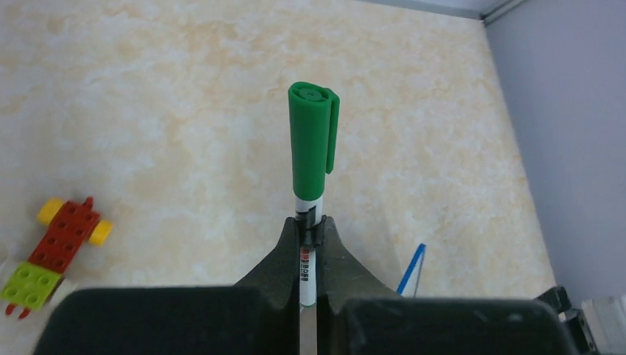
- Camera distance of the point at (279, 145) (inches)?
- Approximately 19.6 inches.
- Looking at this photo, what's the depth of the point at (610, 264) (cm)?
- Approximately 73.8 centimeters.
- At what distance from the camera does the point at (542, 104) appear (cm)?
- Approximately 80.3 centimeters.
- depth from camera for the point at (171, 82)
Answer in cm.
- Approximately 44.0 centimeters.
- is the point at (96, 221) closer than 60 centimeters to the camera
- Yes.
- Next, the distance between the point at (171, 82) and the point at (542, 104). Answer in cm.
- Approximately 79.8 centimeters.
